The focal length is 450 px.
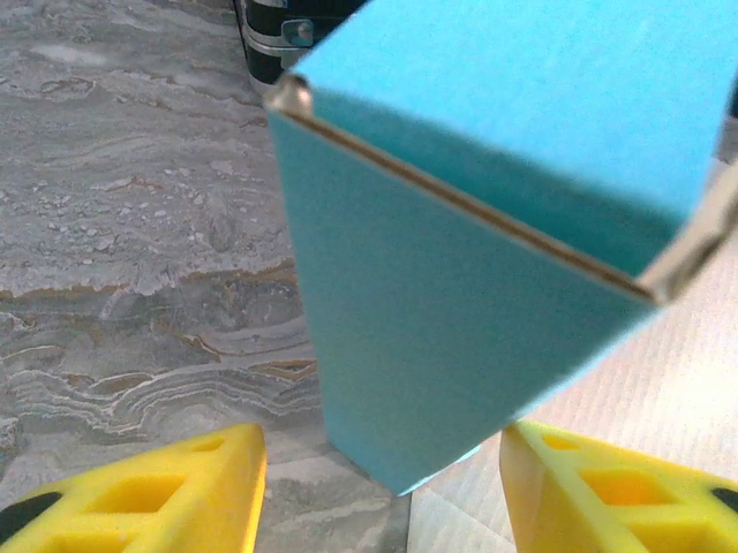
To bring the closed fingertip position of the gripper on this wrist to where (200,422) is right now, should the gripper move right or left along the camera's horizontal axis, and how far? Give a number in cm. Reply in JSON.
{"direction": "left", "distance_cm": 5.5}

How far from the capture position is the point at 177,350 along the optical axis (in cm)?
14.9

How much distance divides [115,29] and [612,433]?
298 millimetres

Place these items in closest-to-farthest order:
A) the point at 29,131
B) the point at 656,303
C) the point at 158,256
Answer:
the point at 656,303, the point at 158,256, the point at 29,131

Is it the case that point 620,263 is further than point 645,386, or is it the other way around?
point 645,386

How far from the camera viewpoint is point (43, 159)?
0.18 meters

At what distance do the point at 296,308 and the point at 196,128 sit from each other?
10.4 centimetres

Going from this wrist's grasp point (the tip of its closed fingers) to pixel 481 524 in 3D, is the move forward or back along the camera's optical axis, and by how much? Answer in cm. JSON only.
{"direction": "forward", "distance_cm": 4.3}

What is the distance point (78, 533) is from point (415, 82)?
0.07 m

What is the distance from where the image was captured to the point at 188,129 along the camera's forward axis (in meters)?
0.20

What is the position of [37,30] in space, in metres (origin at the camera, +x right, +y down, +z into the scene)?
(-0.168, -0.123, 0.223)

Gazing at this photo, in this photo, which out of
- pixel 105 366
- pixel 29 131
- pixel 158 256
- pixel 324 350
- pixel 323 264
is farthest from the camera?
pixel 29 131

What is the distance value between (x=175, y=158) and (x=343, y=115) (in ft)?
0.57

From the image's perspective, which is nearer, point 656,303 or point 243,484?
point 656,303

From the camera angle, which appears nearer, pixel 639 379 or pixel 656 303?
pixel 656 303

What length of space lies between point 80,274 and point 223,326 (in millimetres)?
54

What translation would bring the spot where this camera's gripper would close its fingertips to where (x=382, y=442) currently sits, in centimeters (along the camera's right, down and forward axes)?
(0.1, 0.5, 1.6)

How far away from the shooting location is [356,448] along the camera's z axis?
0.13 meters

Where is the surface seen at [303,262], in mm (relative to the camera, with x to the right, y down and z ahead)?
(-10, -2, 66)

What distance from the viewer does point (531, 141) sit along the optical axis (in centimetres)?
4.2

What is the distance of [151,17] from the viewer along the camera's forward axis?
0.806 ft

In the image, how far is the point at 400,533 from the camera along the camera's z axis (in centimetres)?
13.1

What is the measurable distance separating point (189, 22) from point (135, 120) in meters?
0.09

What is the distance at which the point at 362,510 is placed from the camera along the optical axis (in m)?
0.13

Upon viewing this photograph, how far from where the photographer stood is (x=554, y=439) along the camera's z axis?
3.14 inches

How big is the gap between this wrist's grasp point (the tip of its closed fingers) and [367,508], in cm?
5.3

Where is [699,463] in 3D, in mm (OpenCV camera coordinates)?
(116, 67, 160)
